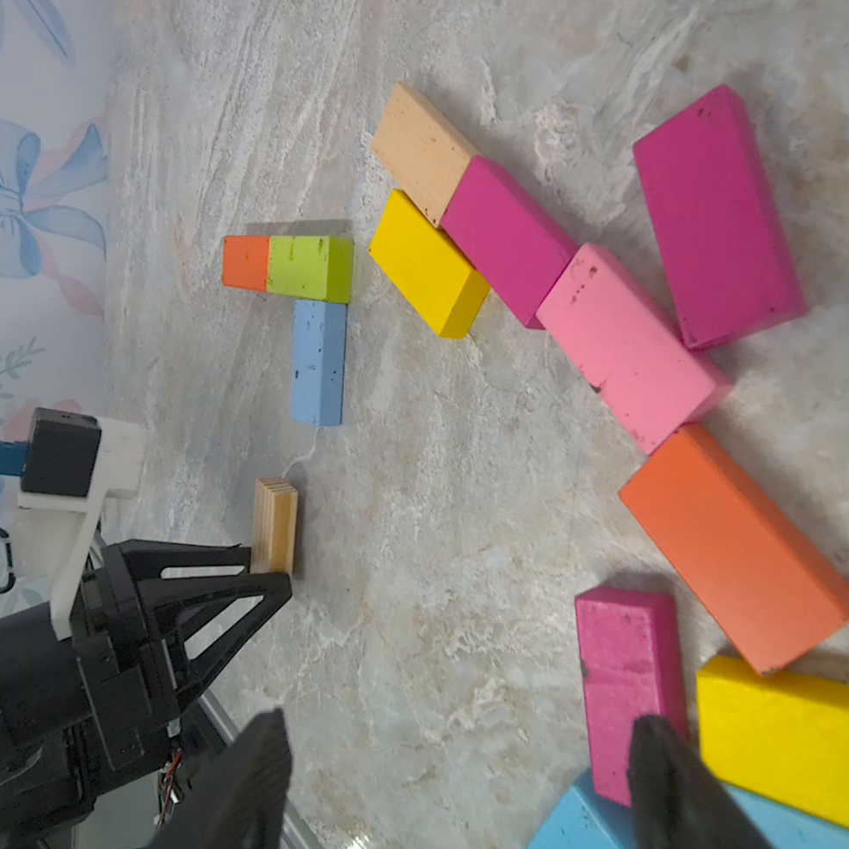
### In which direction and by how much should the end effector translate sideways to align with the orange block at pixel (245, 262)? Tell me briefly.
Best guess: 5.4 inches left.

### For alignment with the green block at pixel (307, 269), what lateral step should the arm take? Tell me briefly.
Approximately 3.4 inches left.

### What is the distance between the camera and the green block at pixel (307, 269)? Tell me briefly.
Around 11.9 inches.

### Which one, up or down in the camera frame, makes the tool point straight at the green block at pixel (307, 269)? Tell me briefly.
Looks like up.

